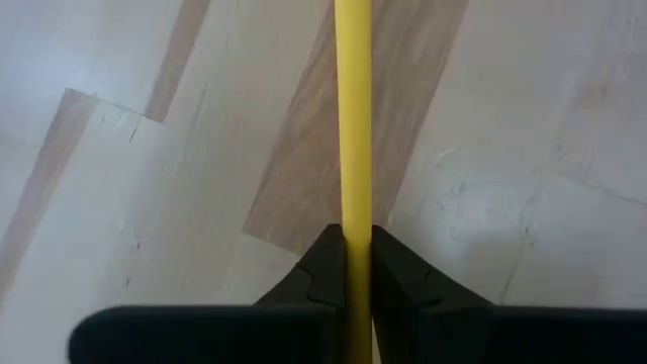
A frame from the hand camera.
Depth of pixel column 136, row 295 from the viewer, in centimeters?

The camera is 10.5 cm from pixel column 136, row 295.

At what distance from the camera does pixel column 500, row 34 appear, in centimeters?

Estimated at 9.7 cm.

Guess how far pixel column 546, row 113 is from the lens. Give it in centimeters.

Estimated at 9.5 cm.

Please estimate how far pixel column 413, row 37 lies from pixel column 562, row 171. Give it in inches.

Somewhere around 2.3 in.

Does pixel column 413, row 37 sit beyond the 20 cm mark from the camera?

no

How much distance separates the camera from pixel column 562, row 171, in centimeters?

9.4 cm, roughly.

